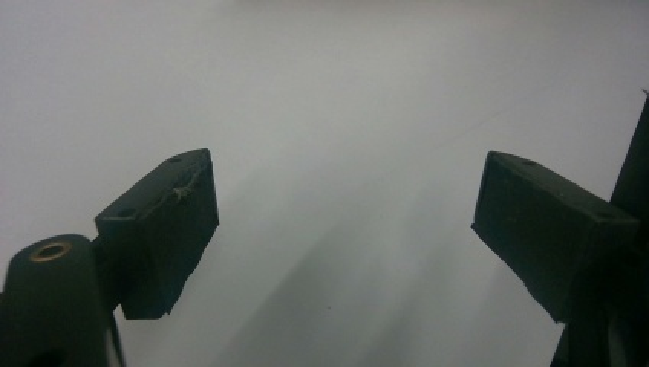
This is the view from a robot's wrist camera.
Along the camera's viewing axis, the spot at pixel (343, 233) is one hundred thirty-seven millimetres out.
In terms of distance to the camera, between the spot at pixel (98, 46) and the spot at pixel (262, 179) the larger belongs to the spot at pixel (98, 46).
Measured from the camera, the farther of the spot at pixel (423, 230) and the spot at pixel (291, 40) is the spot at pixel (291, 40).
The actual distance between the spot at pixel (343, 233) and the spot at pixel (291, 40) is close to one hundred forty-two millimetres.
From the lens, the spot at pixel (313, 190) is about one hundred forty-nine millimetres away.
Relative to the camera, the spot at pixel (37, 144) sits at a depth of one hundred sixty-five millimetres.
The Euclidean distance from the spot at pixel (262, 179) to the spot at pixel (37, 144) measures one hundred eighteen millimetres.
